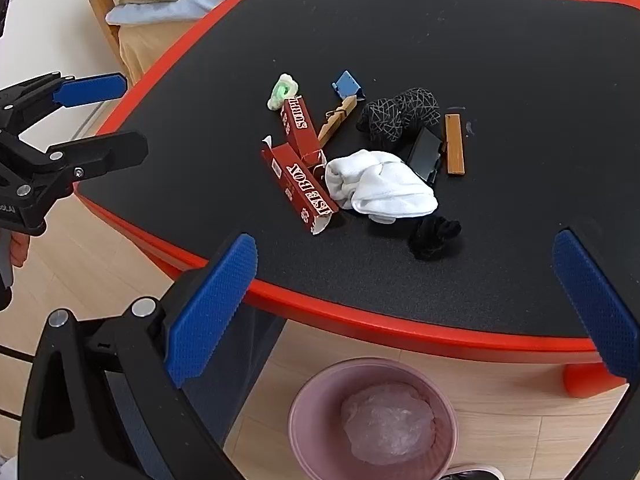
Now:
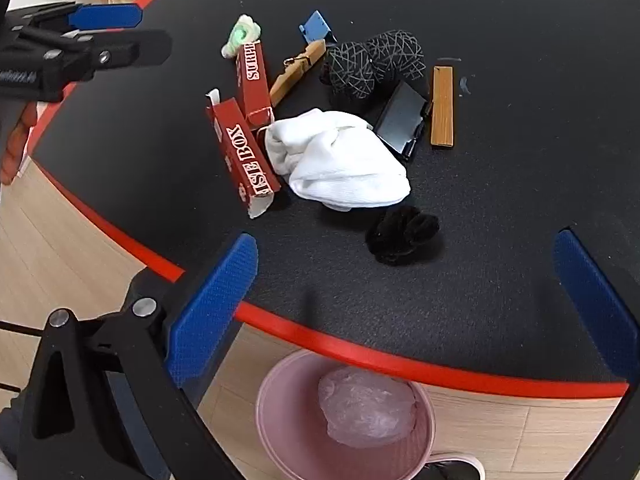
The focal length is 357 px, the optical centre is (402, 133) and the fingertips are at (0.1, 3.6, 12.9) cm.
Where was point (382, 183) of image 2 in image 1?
[419, 200]
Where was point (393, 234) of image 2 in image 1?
[429, 235]
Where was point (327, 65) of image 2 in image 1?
[367, 117]
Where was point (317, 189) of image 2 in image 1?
[372, 206]
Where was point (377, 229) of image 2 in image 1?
[417, 233]
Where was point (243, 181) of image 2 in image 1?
[306, 206]
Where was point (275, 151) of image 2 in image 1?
[333, 182]
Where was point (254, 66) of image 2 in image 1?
[300, 117]
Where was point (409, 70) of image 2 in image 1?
[428, 118]
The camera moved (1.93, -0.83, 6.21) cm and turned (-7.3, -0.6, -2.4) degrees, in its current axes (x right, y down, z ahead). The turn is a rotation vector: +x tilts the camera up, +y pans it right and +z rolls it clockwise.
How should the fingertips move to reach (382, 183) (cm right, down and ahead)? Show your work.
Same point in image 1: (419, 200)
Lens distortion: small
Corrected for the turn = (419, 200) rotated by (7.3, 0.6, 2.4) degrees = (421, 155)
Disparity in x = 421 - 382 = 39 px
Pixels from centre = 421 - 402 = 19 px
Depth = (focal length · move right - pixels from centre · move ahead) / disparity = (357 · 1.93 - 19 · 6.21) / 39 = (689.01 - 117.99) / 39 = 571.02 / 39 = 14.6 cm
Right of the camera = (x - centre x) · depth / focal length = (382 - 402) · 14.6 / 357 = -0.8 cm
Down from the camera = (y - centre y) · depth / focal length = (183 - 133) · 14.6 / 357 = 2.0 cm
From the fingertips = (right, down, depth) - fingertips = (-0.8, 2.0, 14.6) - (0.1, 3.6, 12.9) = (-0.9, -1.6, 1.7) cm
Would closing now pinch that exact spot? no
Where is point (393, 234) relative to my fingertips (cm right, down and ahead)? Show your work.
Same point in image 1: (429, 235)
Lens distortion: small
Corrected for the turn = (429, 235) rotated by (7.3, 0.6, 2.4) degrees = (429, 188)
Disparity in y = 188 - 234 = -46 px
Pixels from centre = 188 - 133 = 55 px
Depth = (focal length · move down - pixels from centre · move ahead) / disparity = (357 · (-0.83) - 55 · 6.21) / (-46) = (-296.31 - 341.55) / (-46) = -637.86 / (-46) = 13.9 cm
Right of the camera = (x - centre x) · depth / focal length = (393 - 402) · 13.9 / 357 = -0.4 cm
Down from the camera = (y - centre y) · depth / focal length = (234 - 133) · 13.9 / 357 = 3.9 cm
From the fingertips = (right, down, depth) - fingertips = (-0.4, 3.9, 13.9) - (0.1, 3.6, 12.9) = (-0.5, 0.3, 1.0) cm
Would closing now pinch that exact spot? maybe
